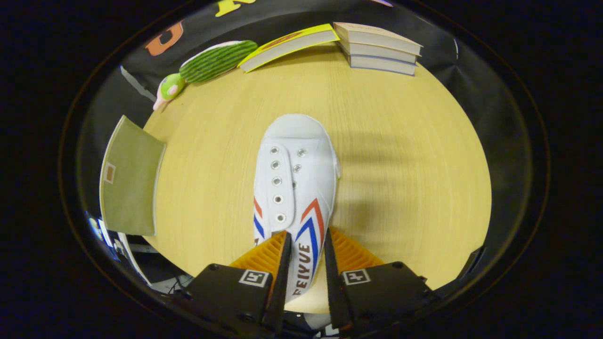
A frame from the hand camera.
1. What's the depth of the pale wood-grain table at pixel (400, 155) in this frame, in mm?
181
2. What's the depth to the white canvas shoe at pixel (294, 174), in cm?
14.6
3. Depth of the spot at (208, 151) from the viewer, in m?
0.227
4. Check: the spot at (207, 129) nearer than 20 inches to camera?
yes
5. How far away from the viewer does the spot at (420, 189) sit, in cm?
16.0
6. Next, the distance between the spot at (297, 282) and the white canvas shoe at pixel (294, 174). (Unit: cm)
12.8
